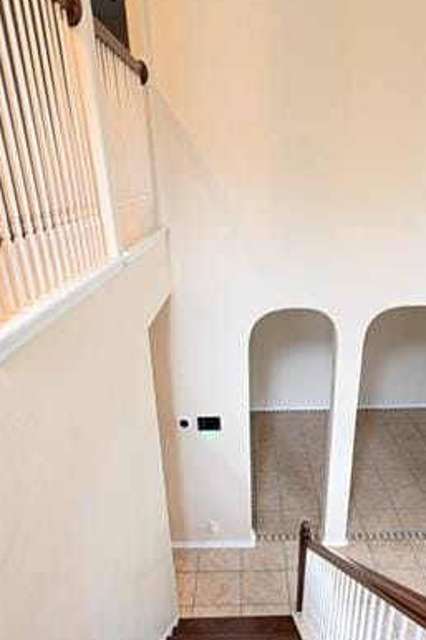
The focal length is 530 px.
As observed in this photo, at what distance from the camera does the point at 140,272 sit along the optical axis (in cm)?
299

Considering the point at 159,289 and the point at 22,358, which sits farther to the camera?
the point at 159,289

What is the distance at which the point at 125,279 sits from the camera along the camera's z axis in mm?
2651

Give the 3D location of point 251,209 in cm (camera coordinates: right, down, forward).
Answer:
(28, -72, 397)

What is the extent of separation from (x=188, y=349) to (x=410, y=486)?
3026 mm

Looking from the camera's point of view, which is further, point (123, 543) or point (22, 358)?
point (123, 543)

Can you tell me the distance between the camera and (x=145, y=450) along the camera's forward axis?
9.35ft

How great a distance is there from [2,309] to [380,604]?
1.45 metres

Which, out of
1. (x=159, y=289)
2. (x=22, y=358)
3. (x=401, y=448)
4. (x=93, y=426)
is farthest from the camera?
(x=401, y=448)

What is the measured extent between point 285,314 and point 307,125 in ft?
11.4

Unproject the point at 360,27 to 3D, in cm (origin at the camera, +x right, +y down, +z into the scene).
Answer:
(92, -172, 366)

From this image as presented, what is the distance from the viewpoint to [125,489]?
2.46 m

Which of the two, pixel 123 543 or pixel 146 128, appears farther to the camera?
pixel 146 128

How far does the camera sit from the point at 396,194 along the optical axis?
3880mm

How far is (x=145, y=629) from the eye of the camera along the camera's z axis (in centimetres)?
274

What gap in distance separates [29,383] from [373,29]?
324 centimetres

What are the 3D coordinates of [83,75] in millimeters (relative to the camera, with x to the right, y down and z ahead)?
(-469, -863, 2265)

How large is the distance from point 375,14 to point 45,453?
3.36 meters

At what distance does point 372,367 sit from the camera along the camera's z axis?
7239mm

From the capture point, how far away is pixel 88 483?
1971mm

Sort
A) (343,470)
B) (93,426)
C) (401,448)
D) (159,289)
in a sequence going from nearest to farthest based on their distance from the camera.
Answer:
1. (93,426)
2. (159,289)
3. (343,470)
4. (401,448)

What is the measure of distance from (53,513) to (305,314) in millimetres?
5766

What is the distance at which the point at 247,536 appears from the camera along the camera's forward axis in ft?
15.1
